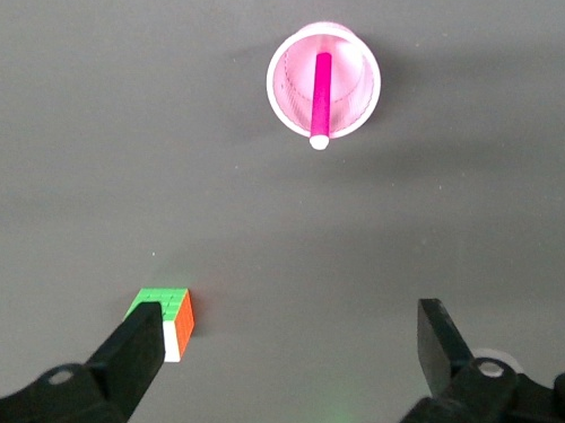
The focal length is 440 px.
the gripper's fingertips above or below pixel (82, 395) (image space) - above
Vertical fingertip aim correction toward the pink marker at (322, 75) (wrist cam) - up
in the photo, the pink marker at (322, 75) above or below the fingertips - above
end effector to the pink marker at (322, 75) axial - 8.9in
